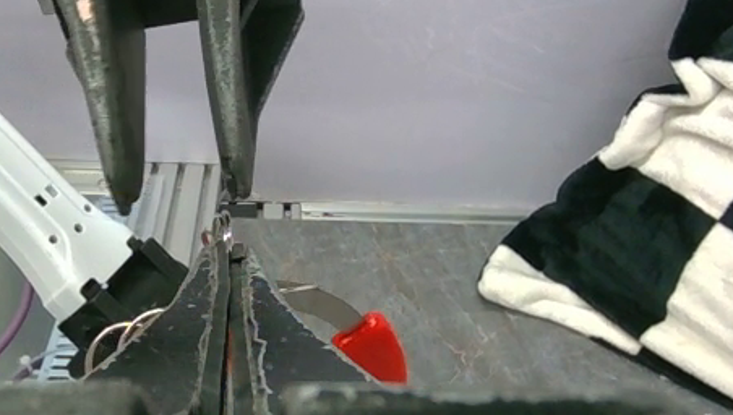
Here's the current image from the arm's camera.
How much distance lies between the spot at (456, 188) and the spot at (404, 8), point to point? (Unit: inches) Reply in plain English.
=> It's about 8.9 inches.
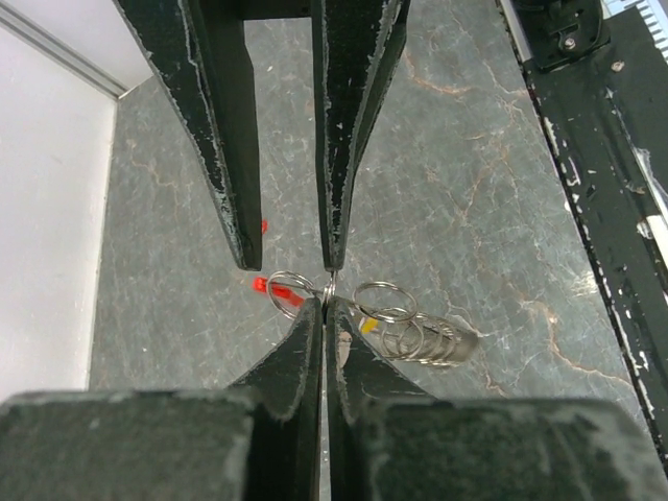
How much distance lies between the spot at (601, 91) and the spot at (15, 258), point to point? (Unit: inches) Reply in plain English.
=> It's about 31.6 inches.
